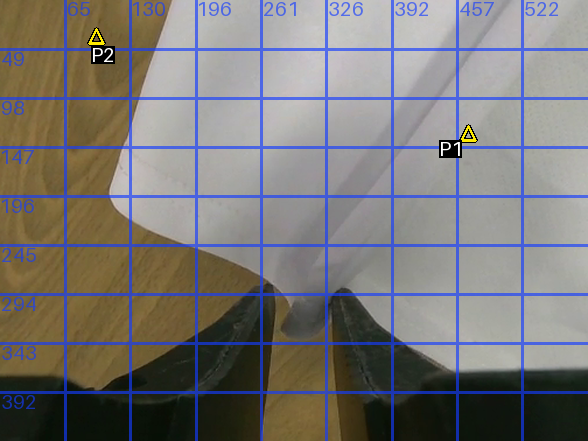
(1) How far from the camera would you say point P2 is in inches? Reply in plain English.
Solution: Somewhere near 6.0 inches.
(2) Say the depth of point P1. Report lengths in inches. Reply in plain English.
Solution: Depth: 5.1 inches.
